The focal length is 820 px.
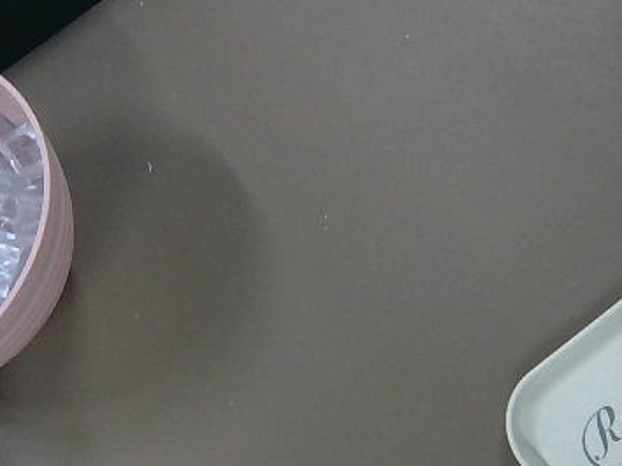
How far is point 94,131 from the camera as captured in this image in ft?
1.780

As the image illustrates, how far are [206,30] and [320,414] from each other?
26.8cm

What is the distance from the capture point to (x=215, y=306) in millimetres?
480

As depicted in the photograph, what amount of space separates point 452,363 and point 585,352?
0.069 m

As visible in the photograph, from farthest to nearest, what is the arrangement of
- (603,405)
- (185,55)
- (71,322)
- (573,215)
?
1. (185,55)
2. (71,322)
3. (573,215)
4. (603,405)

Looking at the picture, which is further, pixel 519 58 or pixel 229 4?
pixel 229 4

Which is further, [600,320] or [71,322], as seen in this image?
[71,322]

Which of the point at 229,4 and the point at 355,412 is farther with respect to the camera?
the point at 229,4

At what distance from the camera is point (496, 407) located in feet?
1.402

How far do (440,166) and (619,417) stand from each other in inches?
6.78

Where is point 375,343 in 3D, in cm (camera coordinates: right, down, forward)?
(3.6, 6.2, 45.3)

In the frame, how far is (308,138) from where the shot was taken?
20.06 inches

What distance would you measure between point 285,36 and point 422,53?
9.0cm

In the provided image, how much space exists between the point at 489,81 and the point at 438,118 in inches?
1.48

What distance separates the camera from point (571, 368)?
42.6 centimetres

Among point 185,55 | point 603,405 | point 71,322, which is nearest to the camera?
point 603,405

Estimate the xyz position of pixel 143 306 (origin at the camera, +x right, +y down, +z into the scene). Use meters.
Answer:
(-0.101, 0.044, 0.489)

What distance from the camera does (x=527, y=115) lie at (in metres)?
0.487

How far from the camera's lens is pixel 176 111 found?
53.5cm

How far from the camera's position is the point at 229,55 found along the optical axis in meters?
0.543

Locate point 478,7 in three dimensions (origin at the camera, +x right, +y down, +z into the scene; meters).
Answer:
(0.103, -0.138, 0.520)

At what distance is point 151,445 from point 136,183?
0.167m

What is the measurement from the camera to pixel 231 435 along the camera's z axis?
1.472ft
